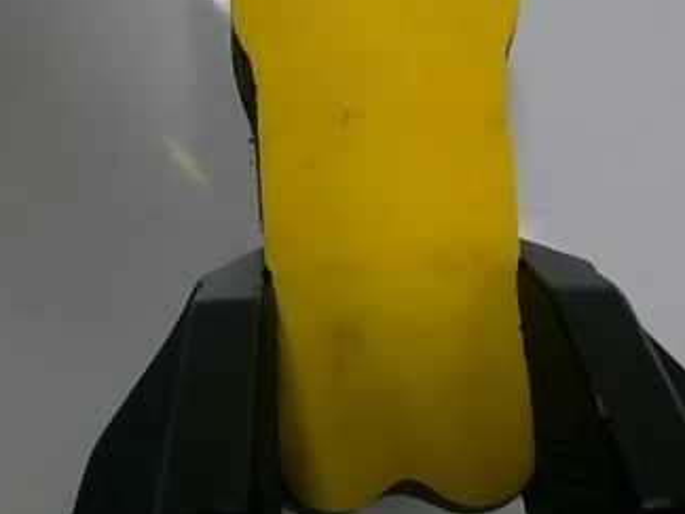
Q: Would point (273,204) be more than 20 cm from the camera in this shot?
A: No
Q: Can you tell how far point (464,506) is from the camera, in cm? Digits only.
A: 8.5
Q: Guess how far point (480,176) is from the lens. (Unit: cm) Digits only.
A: 9.1
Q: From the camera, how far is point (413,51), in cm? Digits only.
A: 9.3
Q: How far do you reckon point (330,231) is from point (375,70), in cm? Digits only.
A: 1.9
